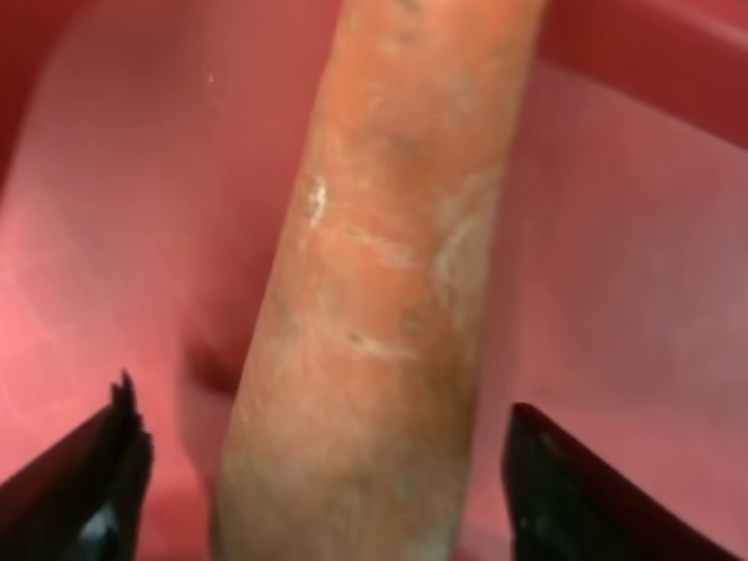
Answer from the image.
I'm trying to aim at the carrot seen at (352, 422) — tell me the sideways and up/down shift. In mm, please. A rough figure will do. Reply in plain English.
For the TCP to aim directly at the carrot, the required in-plane correction is 4 mm to the right and 16 mm up.
